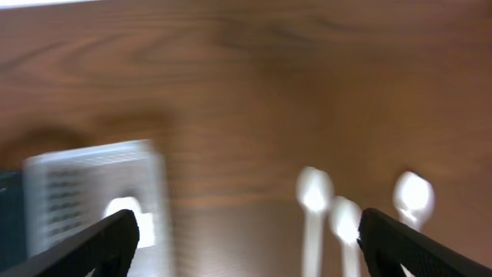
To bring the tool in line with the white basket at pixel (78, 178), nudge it left.
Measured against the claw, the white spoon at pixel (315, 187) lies right.
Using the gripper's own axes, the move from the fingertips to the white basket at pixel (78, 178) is 23.1 cm to the left, 12.2 cm down and 21.4 cm forward.
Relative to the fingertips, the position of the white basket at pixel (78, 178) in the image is higher.
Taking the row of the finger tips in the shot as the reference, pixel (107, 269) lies below it.
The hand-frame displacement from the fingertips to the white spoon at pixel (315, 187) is 10.6 cm to the right, 15.2 cm down and 23.8 cm forward.
